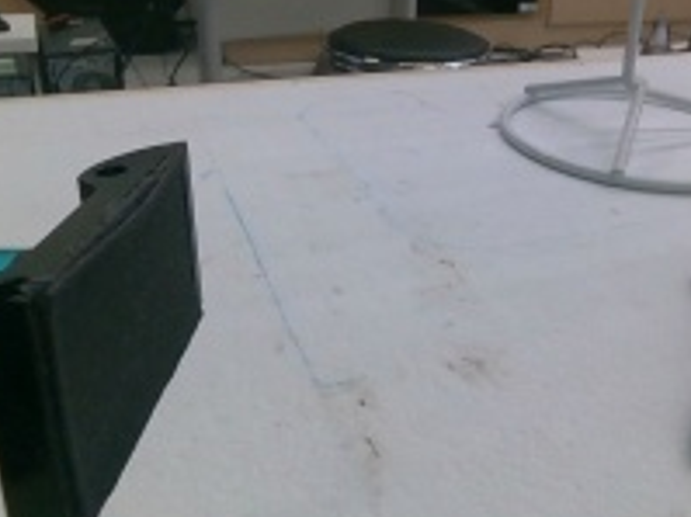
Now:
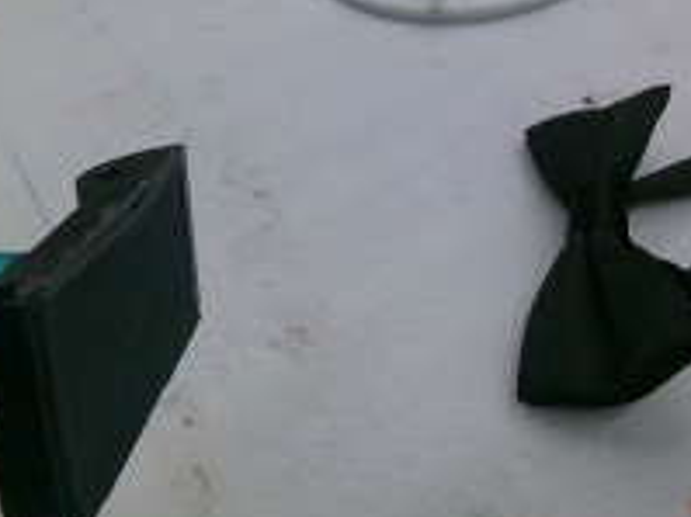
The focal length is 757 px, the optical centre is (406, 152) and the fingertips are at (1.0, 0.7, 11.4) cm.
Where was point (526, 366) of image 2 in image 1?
out of view
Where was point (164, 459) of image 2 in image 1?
[337, 425]
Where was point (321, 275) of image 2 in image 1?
[499, 328]
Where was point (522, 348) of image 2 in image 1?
out of view
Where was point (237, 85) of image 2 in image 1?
[430, 189]
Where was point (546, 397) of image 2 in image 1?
out of view
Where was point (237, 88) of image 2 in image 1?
[430, 191]
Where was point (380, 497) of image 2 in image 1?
[550, 505]
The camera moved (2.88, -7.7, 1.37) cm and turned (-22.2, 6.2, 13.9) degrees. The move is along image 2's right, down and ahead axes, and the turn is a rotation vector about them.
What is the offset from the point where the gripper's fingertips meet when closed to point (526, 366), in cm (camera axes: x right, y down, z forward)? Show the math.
Match in image 1: out of view, so can't triangulate
Depth ≈ 18.5 cm
Right of the camera = (x - centre x) * depth / focal length = (526 - 406) * 18.5 / 757 = 2.9 cm
Down from the camera = (y - centre y) * depth / focal length = (366 - 152) * 18.5 / 757 = 5.2 cm
From the fingertips = (right, down, depth) - fingertips = (2.9, 5.2, 18.5) - (1.0, 0.7, 11.4) = (1.9, 4.5, 7.1) cm
Would closing now pinch that exact spot? no
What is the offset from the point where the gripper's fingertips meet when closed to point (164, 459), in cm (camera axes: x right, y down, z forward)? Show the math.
Match in image 1: (337, 425)
Lens distortion: small
Corrected for the turn = (337, 425) rotated by (22.2, -6.2, -13.9) degrees = (290, 142)
Disparity in y = 142 - 459 = -317 px
Pixels from centre = 142 - 152 = -10 px
Depth = (focal length * move down - pixels from centre * move ahead) / disparity = (757 * (-7.7) - (-10) * 1.37) / (-317) = (-5828.9 - (-13.7)) / (-317) = -5815.2 / (-317) = 18.3 cm
Right of the camera = (x - centre x) * depth / focal length = (164 - 406) * 18.3 / 757 = -5.9 cm
Down from the camera = (y - centre y) * depth / focal length = (459 - 152) * 18.3 / 757 = 7.4 cm
From the fingertips = (right, down, depth) - fingertips = (-5.9, 7.4, 18.3) - (1.0, 0.7, 11.4) = (-6.9, 6.7, 6.9) cm
Would closing now pinch that exact spot? no
